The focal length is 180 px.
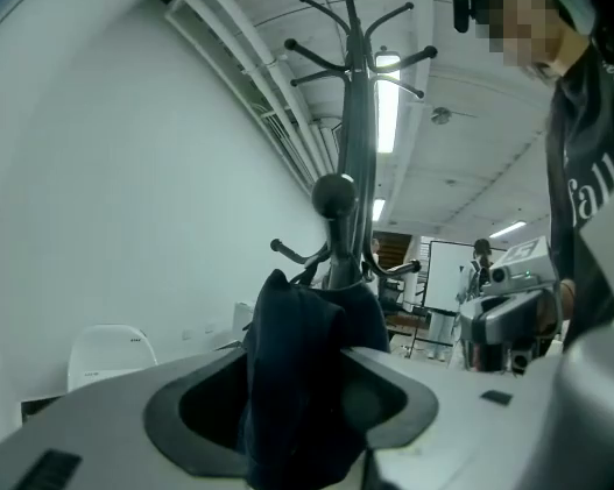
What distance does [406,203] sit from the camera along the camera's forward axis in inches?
143.56

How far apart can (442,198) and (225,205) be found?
3860 mm

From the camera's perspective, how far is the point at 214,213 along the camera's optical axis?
1.350 meters

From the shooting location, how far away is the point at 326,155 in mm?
2377

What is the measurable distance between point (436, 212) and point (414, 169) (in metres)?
1.774

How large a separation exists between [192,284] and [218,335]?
0.671 m

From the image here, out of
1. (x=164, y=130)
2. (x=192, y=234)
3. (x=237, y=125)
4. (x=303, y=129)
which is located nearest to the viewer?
(x=164, y=130)

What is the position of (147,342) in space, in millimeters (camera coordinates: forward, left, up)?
(576, 769, -465)

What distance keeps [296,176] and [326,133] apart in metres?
0.871

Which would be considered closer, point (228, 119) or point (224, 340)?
point (228, 119)

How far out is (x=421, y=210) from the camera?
12.374 ft

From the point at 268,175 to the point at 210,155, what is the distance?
881mm

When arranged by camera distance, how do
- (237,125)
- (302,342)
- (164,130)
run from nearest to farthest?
1. (302,342)
2. (164,130)
3. (237,125)

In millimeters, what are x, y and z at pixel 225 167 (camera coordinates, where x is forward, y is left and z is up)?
(1388, 699, 697)

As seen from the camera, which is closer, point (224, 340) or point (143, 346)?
point (143, 346)

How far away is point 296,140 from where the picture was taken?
196.0 cm

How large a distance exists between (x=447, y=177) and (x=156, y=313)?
407.8 cm

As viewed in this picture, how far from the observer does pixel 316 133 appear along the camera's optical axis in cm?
197.1

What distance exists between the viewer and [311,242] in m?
3.687

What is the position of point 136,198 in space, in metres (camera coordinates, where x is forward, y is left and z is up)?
(0.750, 0.975, 0.297)

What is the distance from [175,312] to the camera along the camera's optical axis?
1055 mm

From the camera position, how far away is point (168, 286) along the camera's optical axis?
39.33 inches

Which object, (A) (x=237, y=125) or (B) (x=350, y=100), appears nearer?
(B) (x=350, y=100)
